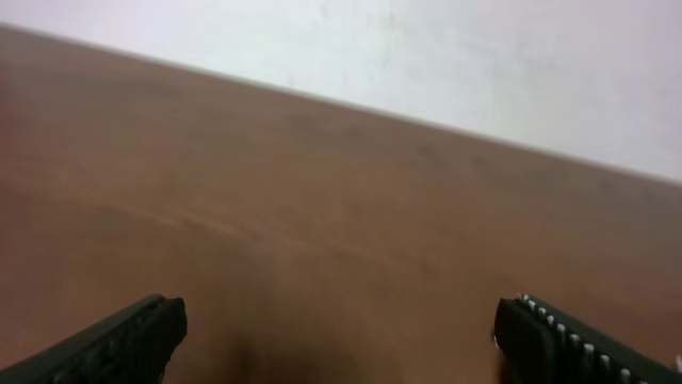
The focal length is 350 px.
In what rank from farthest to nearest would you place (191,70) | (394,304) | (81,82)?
(191,70) > (81,82) > (394,304)

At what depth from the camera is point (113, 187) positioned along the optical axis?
0.33m

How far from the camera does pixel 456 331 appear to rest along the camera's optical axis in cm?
29.3

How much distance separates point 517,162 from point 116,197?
1.902 ft

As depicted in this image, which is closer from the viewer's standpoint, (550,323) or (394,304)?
(550,323)

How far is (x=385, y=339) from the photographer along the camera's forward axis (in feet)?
0.89

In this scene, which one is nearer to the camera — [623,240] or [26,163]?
[26,163]

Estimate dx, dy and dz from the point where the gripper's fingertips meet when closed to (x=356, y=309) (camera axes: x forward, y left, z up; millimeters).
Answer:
(191, -11, -63)

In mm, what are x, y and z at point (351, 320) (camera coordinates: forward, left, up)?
(278, -6, -103)

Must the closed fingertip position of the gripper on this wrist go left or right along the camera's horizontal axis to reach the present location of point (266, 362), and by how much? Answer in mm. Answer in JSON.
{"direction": "left", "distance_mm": 52}

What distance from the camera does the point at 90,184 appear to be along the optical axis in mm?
327

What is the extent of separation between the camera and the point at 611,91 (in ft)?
1.93

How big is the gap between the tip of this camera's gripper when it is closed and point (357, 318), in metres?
0.20

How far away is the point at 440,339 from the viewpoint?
28.3 centimetres

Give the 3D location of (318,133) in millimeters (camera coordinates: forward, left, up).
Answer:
(507, 38, 85)

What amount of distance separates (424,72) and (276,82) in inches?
9.95

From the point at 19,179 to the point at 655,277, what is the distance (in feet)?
2.29

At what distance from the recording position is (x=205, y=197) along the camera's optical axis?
34.9 cm

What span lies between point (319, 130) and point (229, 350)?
344 mm

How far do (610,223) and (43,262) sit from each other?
2.161 feet

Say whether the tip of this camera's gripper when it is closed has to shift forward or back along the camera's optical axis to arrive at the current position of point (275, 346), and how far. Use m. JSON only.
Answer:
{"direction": "forward", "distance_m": 0.152}

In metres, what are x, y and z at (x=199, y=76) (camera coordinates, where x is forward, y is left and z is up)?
(0.569, 0.238, 0.192)

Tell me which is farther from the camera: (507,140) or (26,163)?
(507,140)

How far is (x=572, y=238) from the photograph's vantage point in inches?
17.54

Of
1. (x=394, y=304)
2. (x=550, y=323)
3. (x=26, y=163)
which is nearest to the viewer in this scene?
(x=550, y=323)

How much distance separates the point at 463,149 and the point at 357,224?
0.30 metres

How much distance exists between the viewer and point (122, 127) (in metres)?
0.41
